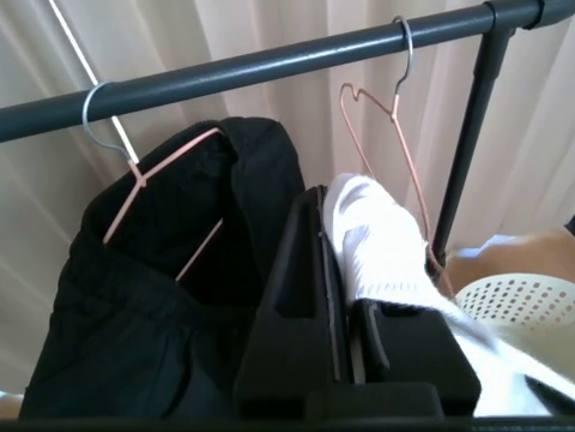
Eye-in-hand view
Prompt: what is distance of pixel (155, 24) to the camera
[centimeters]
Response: Around 62.7 centimeters

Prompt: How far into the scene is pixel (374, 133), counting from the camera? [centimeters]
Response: Around 94.4 centimeters

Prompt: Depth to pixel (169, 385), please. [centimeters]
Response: Around 38.0 centimeters

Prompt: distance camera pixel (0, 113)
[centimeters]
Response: Around 29.6 centimeters

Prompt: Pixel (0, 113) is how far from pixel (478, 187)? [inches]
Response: Around 46.9 inches

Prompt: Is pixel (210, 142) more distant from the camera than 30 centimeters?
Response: Yes

